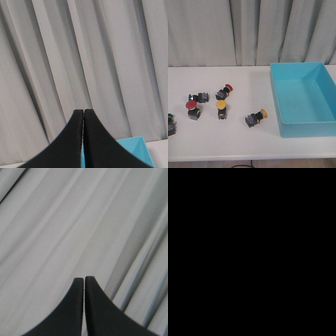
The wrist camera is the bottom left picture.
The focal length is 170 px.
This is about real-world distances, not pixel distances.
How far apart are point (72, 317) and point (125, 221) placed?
2.124 ft

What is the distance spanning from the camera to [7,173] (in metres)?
0.551

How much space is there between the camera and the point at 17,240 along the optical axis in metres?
0.620

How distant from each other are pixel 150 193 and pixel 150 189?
0.016 m

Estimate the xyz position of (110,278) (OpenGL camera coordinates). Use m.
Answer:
(0.106, -0.107, -0.701)

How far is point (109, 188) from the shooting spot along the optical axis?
0.655 meters

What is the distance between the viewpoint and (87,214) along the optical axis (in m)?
0.661

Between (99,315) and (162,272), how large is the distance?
69.6 centimetres

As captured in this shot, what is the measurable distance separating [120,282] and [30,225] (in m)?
0.413

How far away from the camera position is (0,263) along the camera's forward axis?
0.624 meters

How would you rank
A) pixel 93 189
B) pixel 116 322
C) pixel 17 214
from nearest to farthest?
1. pixel 116 322
2. pixel 17 214
3. pixel 93 189

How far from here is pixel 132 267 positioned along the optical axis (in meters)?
0.686

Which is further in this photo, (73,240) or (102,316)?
(73,240)

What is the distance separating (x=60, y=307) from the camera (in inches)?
3.09

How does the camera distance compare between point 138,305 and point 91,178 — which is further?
point 138,305

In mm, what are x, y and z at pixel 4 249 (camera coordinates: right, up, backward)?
(-275, 10, -606)

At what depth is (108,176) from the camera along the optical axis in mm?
647

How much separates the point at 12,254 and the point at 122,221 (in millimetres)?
435

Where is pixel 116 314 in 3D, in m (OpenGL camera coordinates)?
(0.013, -0.026, -0.073)

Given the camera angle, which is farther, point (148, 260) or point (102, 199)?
point (148, 260)

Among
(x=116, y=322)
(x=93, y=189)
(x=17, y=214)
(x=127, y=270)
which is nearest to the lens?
(x=116, y=322)

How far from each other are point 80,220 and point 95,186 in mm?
141

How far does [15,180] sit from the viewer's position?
1.911 feet
